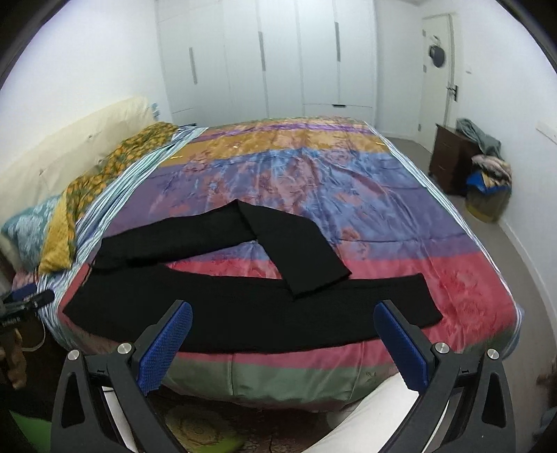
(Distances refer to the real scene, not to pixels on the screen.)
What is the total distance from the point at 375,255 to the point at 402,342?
1.386ft

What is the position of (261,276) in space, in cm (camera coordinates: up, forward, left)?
(-8.0, 45.4, 4.3)

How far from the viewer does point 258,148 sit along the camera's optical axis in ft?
3.351

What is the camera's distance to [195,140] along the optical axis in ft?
4.357

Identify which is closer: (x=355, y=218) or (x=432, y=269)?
(x=432, y=269)

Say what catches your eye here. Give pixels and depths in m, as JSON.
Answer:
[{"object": "cabinet", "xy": [449, 157], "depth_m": 1.332}]

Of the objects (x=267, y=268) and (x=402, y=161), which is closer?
(x=267, y=268)

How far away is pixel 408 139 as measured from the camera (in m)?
2.493

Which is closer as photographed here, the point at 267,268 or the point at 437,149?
the point at 267,268

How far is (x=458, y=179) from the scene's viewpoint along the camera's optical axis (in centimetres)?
134.5

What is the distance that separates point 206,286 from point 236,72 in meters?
2.327

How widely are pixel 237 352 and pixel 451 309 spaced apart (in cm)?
42.0

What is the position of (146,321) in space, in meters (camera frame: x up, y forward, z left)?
(-0.173, 0.361, 0.285)

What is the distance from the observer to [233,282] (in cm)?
43.8

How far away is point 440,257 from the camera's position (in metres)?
0.425

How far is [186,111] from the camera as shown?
2.042 m

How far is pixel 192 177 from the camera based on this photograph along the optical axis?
860mm

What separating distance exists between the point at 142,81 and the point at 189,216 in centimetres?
202.1
